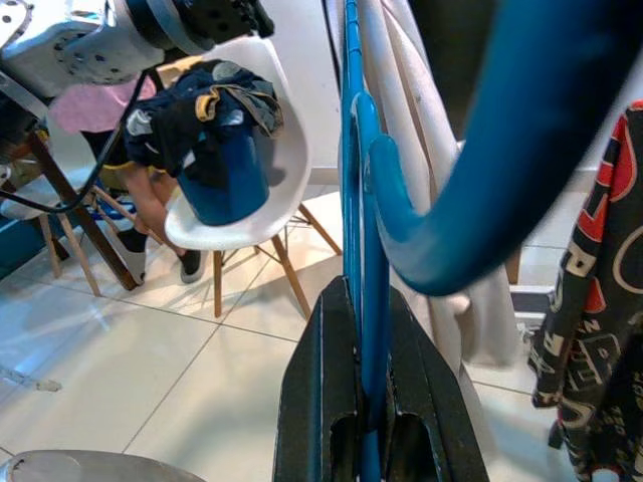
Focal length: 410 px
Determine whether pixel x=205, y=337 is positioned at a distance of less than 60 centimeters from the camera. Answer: No
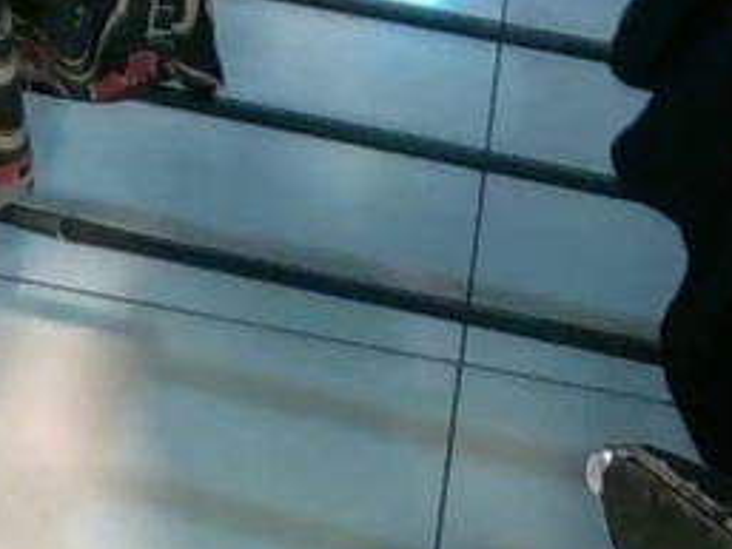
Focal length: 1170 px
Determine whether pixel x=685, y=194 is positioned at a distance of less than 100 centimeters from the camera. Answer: Yes
